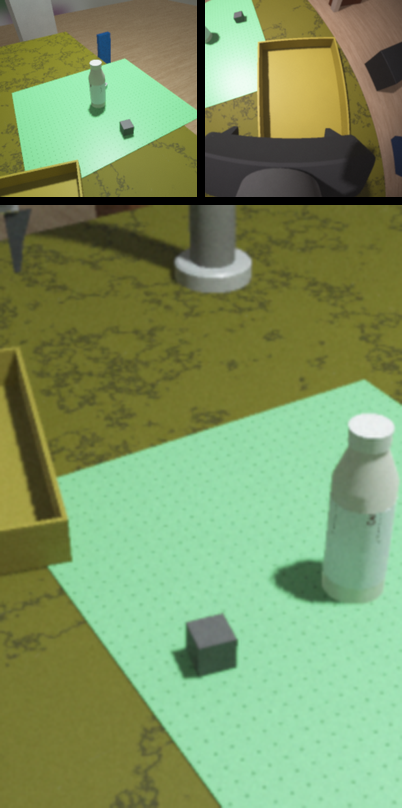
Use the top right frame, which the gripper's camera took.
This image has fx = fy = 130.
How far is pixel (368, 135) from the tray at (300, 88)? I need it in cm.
22.6 centimetres

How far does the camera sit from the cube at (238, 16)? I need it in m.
0.302 metres

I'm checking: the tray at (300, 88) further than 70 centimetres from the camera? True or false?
false

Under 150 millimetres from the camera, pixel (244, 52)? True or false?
false

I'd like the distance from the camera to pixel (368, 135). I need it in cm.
32.1 centimetres

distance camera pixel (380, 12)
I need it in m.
1.442 metres

